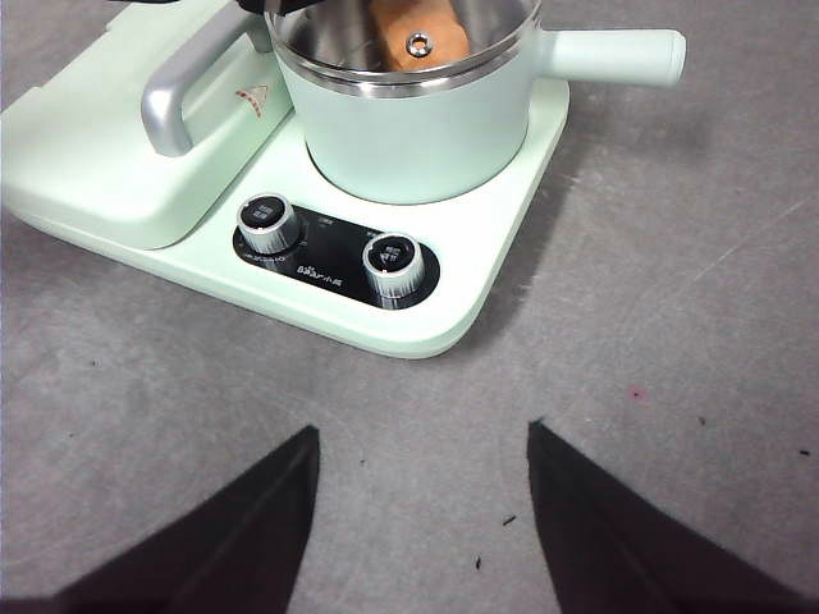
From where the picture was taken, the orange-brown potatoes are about 326mm away.
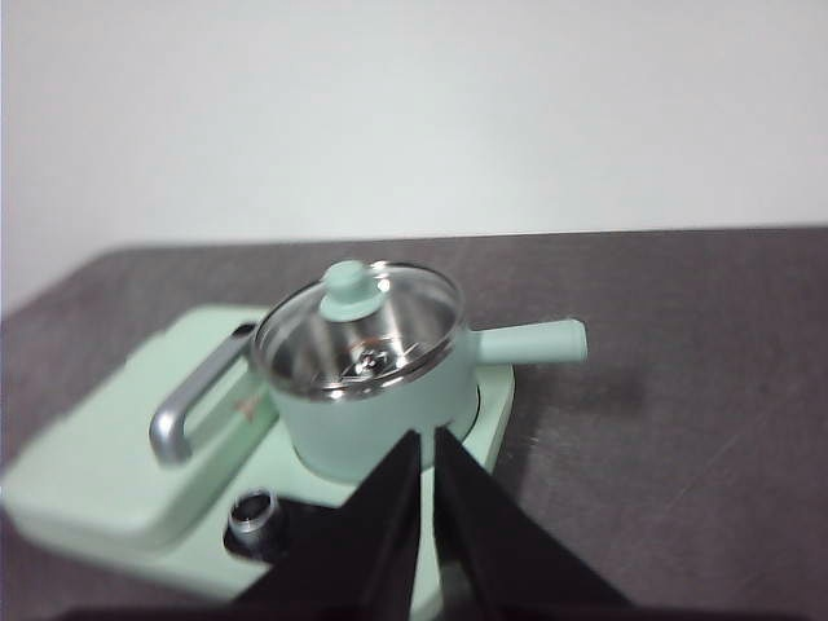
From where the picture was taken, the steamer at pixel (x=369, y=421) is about 376mm away.
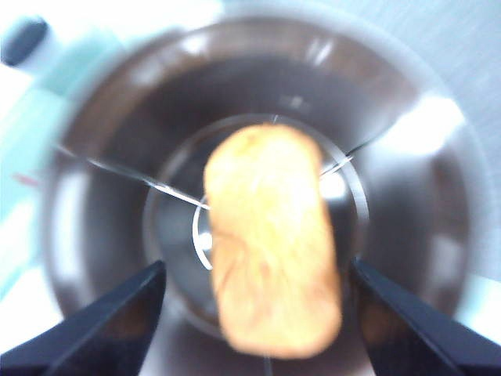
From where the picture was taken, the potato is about 126mm away.
